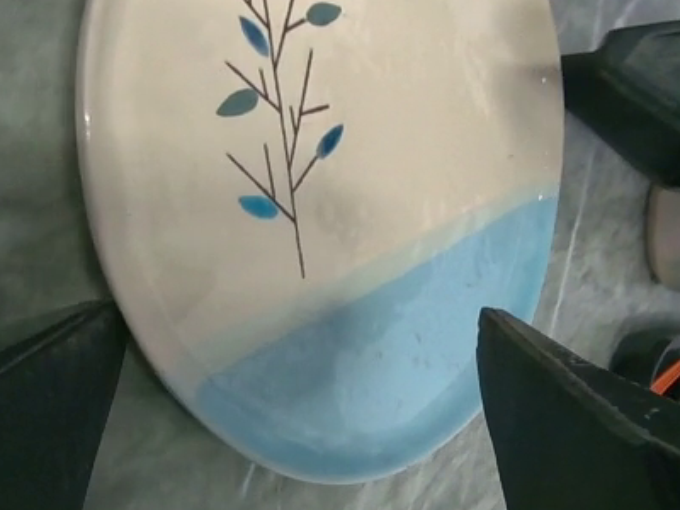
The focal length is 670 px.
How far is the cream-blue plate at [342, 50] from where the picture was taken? 18.8 cm
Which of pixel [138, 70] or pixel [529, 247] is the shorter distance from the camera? Pixel [138, 70]
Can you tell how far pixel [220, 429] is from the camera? 16.5 cm
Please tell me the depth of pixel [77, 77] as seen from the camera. 13.7 cm
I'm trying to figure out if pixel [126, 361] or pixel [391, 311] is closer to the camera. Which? Pixel [126, 361]
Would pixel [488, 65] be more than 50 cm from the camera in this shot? No
